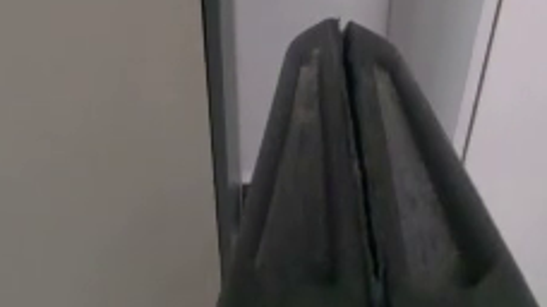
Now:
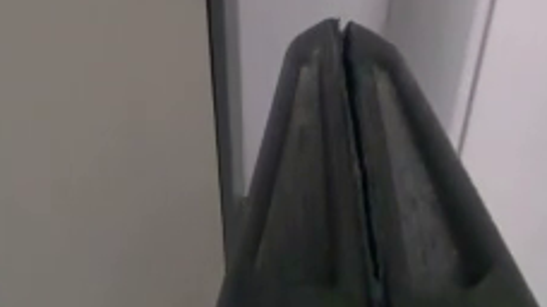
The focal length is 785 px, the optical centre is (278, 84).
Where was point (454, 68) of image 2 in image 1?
[468, 31]
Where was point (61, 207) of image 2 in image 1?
[42, 185]
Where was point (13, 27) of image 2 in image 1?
out of view
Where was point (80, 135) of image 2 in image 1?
[61, 105]
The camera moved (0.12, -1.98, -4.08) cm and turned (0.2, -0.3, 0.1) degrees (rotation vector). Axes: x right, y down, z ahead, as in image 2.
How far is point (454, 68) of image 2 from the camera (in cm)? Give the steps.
Same point in image 1: (468, 31)
Lens distortion: small
Corrected for the turn = (468, 31) rotated by (-0.2, 0.3, -0.1) degrees = (472, 33)
Shift in y = 33 − 68 = -35 px
Pixels from centre = 33 − 84 = -51 px
Depth = (focal length × move down − pixels from centre × move ahead) / shift = (785 × (-1.98) − (-51) × (-4.08)) / (-35) = (-1554.3 − 208.08) / (-35) = -1762.38 / (-35) = 50.4 cm
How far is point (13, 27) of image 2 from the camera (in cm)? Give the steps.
Same point in image 1: out of view, so can't triangulate
Depth by eye ≈ 45.8 cm
